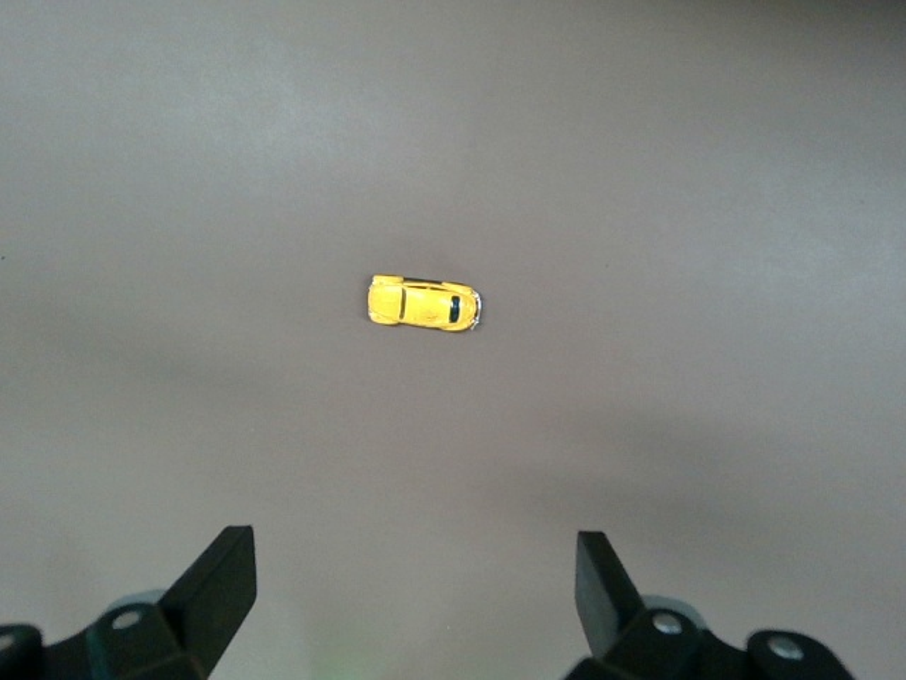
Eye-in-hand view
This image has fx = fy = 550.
Query: how far from the car are the gripper tips right now
Measure in millimeters.
Result: 366
